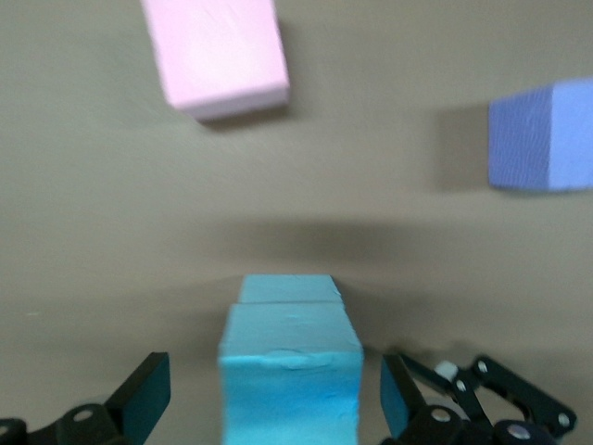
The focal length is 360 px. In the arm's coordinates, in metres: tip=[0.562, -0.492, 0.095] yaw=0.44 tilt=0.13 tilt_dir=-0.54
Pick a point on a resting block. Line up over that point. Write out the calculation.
Resting block: at (540, 125)
Spot straight below the gripper: (276, 362)
Gap right in the picture ≈ 0.156 m
Gap up in the picture ≈ 0.108 m
Picture right, in the arm's axes = (cos(yaw), sin(yaw)) = (cos(0.44), sin(0.44)) = (0.905, 0.426)
Picture up, in the arm's axes = (-sin(yaw), cos(yaw)) = (-0.426, 0.905)
Move = gap right * picture right + gap up * picture up = 0.156 * (0.905, 0.426) + 0.108 * (-0.426, 0.905) = (0.095, 0.164) m
Goal = tip + move = (0.562, -0.492) + (0.095, 0.164) = (0.657, -0.328) m
Length of the move = sqrt(0.095^2 + 0.164^2) = 0.190 m
Lined up before moving (within 0.02 m)? 0.190 >= 0.02, so no
